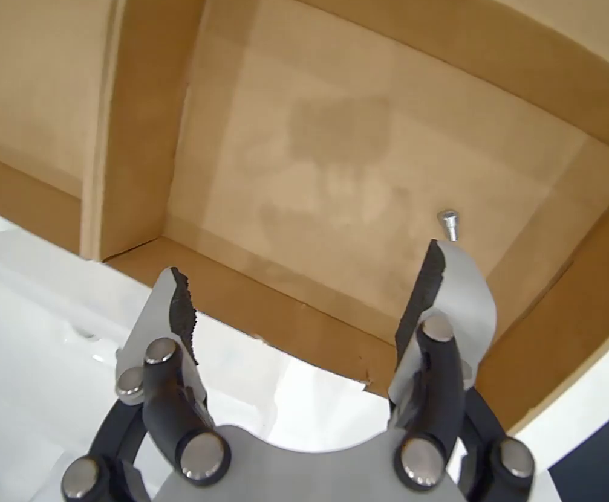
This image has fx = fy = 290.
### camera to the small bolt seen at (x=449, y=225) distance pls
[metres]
0.198

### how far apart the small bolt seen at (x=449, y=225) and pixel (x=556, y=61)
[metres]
0.104

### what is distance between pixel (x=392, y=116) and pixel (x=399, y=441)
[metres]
0.187

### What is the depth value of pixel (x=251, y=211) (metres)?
0.237

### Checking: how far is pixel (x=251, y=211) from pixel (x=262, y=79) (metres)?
0.095

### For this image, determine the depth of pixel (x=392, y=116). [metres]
0.189

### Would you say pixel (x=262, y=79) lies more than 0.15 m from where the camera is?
yes

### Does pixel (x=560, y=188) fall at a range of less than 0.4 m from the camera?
yes

